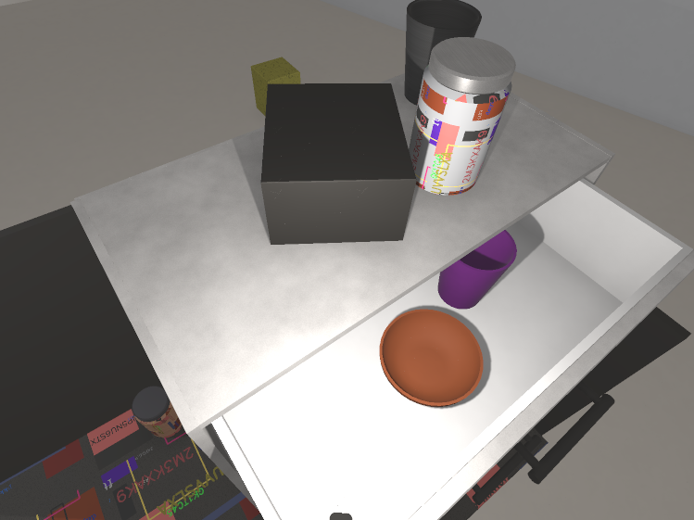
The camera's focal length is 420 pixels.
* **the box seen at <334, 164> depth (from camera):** 13.3 inches
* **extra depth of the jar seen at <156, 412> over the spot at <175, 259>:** 16.0 inches
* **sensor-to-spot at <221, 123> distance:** 105.3 inches
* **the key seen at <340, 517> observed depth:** 14.9 inches
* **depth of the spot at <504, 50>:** 14.0 inches
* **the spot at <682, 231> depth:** 89.1 inches
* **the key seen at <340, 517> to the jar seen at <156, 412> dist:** 20.7 inches
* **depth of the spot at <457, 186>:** 16.3 inches
